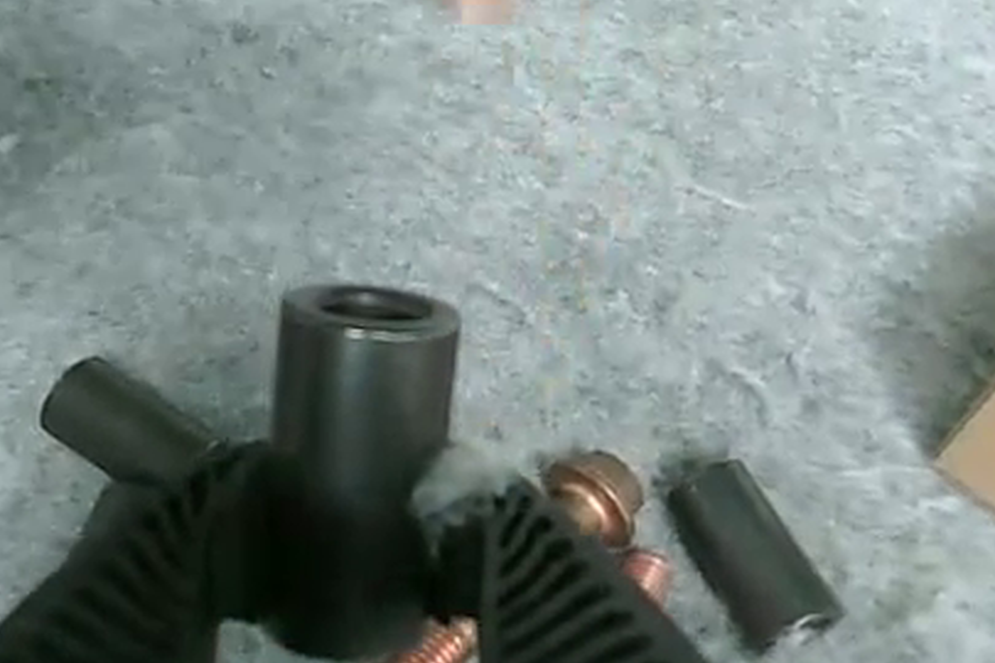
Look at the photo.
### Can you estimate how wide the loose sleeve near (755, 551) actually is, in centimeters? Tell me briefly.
Maybe 1.9 cm.

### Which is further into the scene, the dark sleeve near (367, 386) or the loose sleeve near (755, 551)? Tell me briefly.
I think the loose sleeve.

